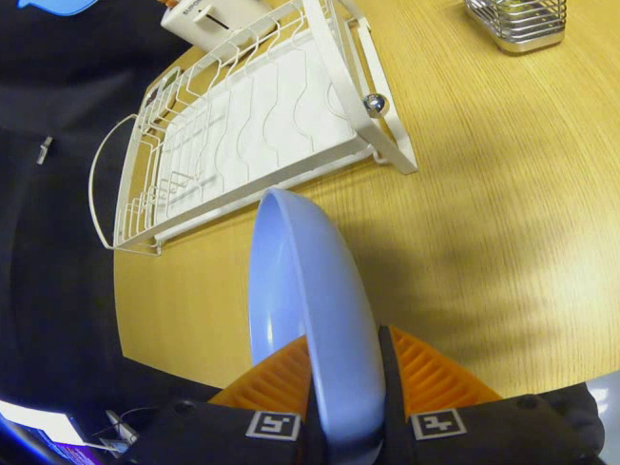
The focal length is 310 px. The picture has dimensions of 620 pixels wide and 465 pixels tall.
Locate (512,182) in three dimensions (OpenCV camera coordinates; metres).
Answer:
(0.145, -0.040, 0.188)

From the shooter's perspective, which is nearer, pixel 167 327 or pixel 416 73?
pixel 416 73

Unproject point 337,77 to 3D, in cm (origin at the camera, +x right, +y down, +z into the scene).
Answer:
(1.1, -8.8, 13.6)

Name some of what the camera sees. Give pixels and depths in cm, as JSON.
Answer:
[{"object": "wooden table", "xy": [551, 187], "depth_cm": 16.9}, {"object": "plate", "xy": [305, 301], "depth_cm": 9.6}, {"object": "dish rack", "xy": [237, 125], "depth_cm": 37.2}, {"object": "toaster", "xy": [211, 8], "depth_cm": 30.5}]

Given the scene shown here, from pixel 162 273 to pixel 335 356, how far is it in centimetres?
43.3

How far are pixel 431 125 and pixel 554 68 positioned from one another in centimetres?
13.3

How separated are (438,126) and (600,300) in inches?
8.04

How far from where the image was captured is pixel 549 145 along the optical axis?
0.172 metres

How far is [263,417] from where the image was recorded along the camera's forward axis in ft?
0.231

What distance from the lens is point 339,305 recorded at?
0.324ft

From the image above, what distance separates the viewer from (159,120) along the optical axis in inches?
21.43

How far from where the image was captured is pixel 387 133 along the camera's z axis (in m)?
0.249

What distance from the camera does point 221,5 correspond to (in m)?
0.312

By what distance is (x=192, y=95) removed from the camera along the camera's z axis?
19.31 inches

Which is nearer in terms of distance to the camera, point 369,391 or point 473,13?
point 369,391

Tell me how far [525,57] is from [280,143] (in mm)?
266

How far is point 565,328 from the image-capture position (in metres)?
0.149

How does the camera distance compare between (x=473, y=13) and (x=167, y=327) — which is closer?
(x=473, y=13)
